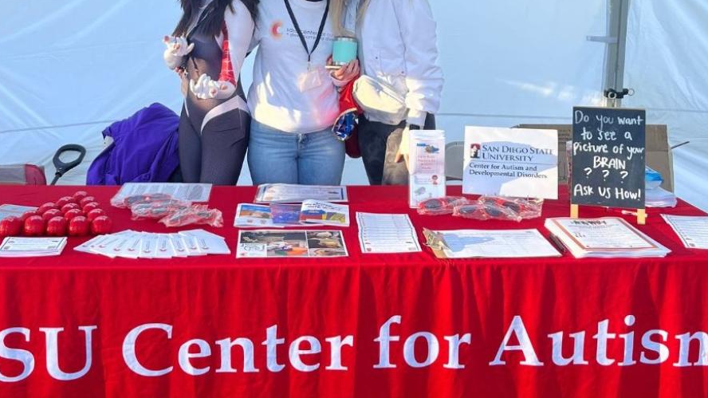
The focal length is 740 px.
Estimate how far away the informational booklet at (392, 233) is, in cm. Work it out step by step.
Endpoints: (358, 233), (416, 233)
Physical span: about 14.0 cm
Span in the image = 416 - 358 = 58 px
Depth = focal length * physical span / span in the image = 740 * 14.0 / 58 = 178.6 cm
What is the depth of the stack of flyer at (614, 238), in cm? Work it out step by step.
Endpoints: (544, 221), (669, 252)
Physical span: about 29.6 cm
Span in the image = sqrt((669 - 544)^2 + (252 - 221)^2) = 129 px
Depth = focal length * physical span / span in the image = 740 * 29.6 / 129 = 169.8 cm
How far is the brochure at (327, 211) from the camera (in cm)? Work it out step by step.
Endpoints: (299, 211), (349, 216)
Physical span: about 13.0 cm
Span in the image = sqrt((349 - 299)^2 + (216 - 211)^2) = 50 px
Depth = focal length * physical span / span in the image = 740 * 13.0 / 50 = 192.4 cm
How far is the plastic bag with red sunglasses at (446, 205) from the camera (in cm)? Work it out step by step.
Endpoints: (416, 208), (469, 203)
Physical span: about 14.0 cm
Span in the image = sqrt((469 - 416)^2 + (208 - 203)^2) = 53 px
Depth = focal length * physical span / span in the image = 740 * 14.0 / 53 = 195.5 cm
